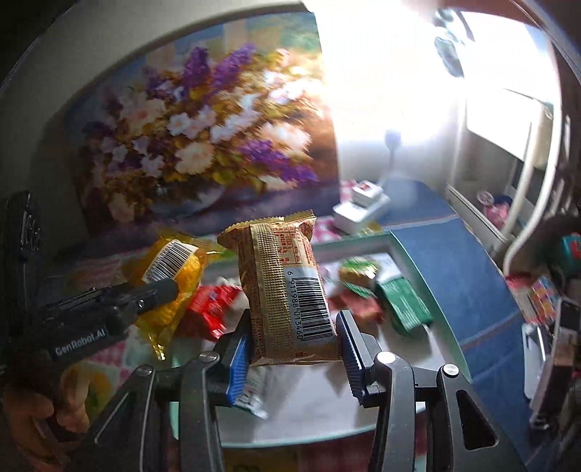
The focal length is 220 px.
| camera-to-pixel (450, 298) distance | 242 mm |
| spatial distance pixel (150, 120) to pixel (378, 84) | 441 mm |
| camera depth of pixel (316, 412) | 177 mm |
| range to pixel (244, 194) | 372 mm |
| pixel (150, 120) distance to camera | 288 mm |
| sensor-to-pixel (291, 134) distance | 326 mm |
